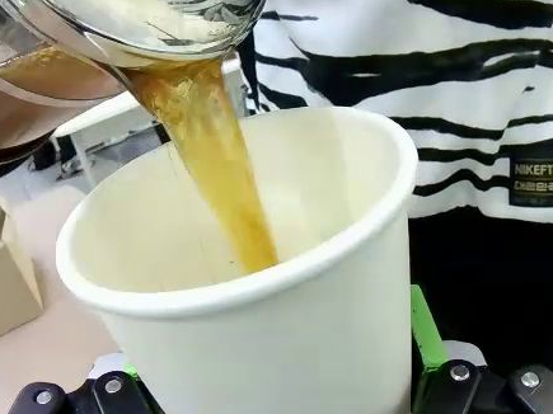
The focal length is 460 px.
farther from viewpoint the spot at pixel x=17, y=217 vs the spot at pixel x=23, y=286: The spot at pixel x=17, y=217
the spot at pixel x=17, y=217–the spot at pixel x=23, y=286 distance: 369 mm
the spot at pixel x=40, y=343 distance from lens: 383 mm
the spot at pixel x=41, y=219 depth value: 684 mm
nearer item, the spot at pixel x=51, y=297 vs the spot at pixel x=48, y=245: The spot at pixel x=51, y=297
direct distance the spot at pixel x=40, y=343–the spot at pixel x=51, y=297: 81 mm
distance between the spot at pixel x=48, y=245 and the spot at pixel x=41, y=219: 130 mm
